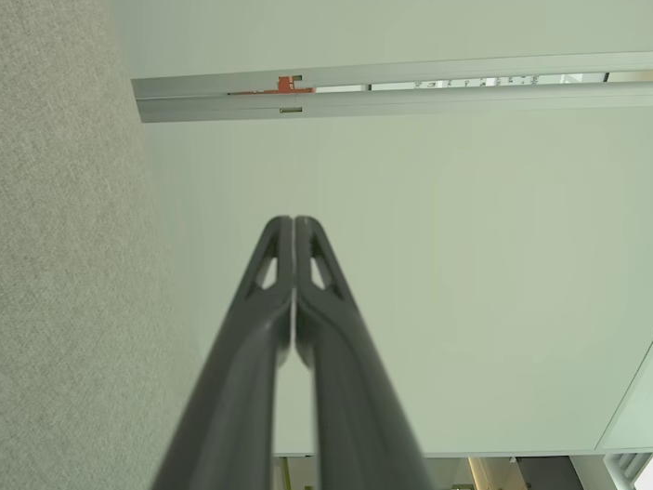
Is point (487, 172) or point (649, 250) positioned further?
point (649, 250)

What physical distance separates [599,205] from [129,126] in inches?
31.70

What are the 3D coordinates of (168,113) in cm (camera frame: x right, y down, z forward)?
(-25.0, -21.1, 68.4)

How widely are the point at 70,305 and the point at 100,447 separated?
0.341 feet

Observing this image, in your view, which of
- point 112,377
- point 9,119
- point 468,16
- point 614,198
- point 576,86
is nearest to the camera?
point 9,119

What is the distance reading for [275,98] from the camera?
2.235 ft

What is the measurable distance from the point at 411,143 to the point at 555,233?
0.34 m

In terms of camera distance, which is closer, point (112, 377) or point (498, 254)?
point (112, 377)

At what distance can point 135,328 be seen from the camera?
0.35m

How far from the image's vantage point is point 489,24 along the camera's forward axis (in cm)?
62.5

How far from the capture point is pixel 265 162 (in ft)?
2.44

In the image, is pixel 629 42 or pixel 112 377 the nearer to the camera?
pixel 112 377

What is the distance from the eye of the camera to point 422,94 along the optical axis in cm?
69.1

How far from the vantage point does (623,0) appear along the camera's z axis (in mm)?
613

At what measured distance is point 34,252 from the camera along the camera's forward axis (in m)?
0.22

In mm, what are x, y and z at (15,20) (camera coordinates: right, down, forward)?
(-156, -112, 200)

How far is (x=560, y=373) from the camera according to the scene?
109.0 centimetres

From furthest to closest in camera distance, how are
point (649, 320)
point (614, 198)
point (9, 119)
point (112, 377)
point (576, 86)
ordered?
point (649, 320) > point (614, 198) > point (576, 86) > point (112, 377) > point (9, 119)

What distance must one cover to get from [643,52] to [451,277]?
0.47 meters

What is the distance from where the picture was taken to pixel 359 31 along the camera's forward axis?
62.5 cm

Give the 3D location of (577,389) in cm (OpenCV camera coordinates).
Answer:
(57.4, 32.7, 111.5)

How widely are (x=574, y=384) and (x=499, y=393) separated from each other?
167 mm

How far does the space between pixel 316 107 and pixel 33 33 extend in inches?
20.06
